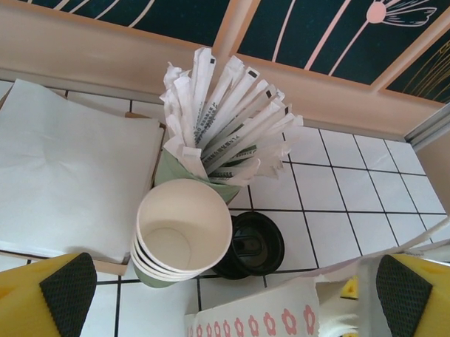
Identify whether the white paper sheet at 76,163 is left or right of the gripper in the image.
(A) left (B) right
(A)
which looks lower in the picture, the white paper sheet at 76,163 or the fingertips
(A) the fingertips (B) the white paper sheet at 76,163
(A)
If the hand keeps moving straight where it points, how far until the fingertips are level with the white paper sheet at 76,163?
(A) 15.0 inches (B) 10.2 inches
(B)
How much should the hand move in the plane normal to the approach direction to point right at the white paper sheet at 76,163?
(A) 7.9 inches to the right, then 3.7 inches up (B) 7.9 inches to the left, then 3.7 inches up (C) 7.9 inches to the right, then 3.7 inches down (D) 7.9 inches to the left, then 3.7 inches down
(D)
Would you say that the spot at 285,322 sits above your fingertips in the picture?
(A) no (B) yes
(A)
